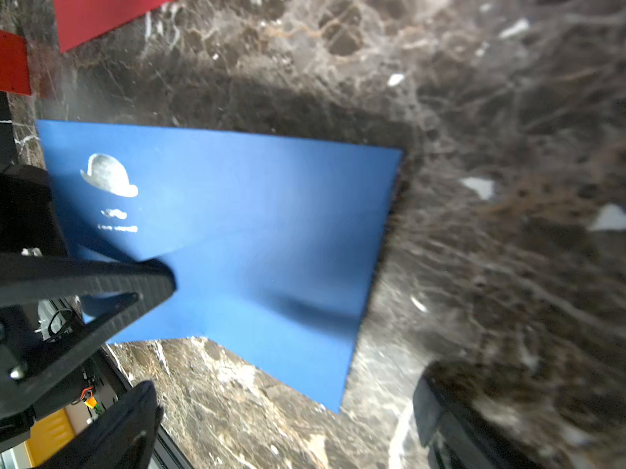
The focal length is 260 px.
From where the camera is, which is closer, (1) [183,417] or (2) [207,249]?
(2) [207,249]

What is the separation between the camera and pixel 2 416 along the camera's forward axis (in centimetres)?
9.2

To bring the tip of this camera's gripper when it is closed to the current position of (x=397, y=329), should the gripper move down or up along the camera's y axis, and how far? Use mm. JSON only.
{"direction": "up", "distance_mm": 19}

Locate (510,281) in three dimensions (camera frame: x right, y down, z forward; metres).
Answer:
(0.057, 0.013, 0.083)

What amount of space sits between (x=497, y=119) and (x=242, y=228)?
0.091 meters

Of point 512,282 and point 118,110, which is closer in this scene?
point 512,282

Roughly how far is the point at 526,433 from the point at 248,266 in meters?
0.108

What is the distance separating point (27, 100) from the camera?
305 mm

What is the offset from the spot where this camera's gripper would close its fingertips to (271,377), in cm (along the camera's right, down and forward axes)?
(-1.4, 2.2, 5.0)

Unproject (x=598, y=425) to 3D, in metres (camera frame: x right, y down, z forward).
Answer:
(0.076, 0.048, 0.078)

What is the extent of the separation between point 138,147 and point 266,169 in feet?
0.172

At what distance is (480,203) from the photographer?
84mm

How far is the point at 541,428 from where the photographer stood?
85mm

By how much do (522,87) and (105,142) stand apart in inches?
5.47

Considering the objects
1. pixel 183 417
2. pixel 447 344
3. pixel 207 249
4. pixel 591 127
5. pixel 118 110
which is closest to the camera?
pixel 591 127

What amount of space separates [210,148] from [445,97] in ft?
0.262

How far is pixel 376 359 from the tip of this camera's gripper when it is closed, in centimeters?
3.8

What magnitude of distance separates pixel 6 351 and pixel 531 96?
0.624 ft

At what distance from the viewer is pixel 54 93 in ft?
0.824

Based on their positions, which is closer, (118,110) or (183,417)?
(118,110)

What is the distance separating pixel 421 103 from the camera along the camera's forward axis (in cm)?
8.8

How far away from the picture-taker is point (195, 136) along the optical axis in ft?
0.315

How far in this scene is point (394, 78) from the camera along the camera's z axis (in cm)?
9.0

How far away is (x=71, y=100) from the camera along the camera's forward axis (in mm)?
231

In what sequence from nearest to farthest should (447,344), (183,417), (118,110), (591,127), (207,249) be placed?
(591,127)
(447,344)
(207,249)
(118,110)
(183,417)

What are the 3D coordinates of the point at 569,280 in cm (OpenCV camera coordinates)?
(6.7, 1.1, 7.7)

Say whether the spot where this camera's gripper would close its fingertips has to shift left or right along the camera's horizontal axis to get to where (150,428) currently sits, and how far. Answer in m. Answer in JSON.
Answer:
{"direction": "left", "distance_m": 0.044}
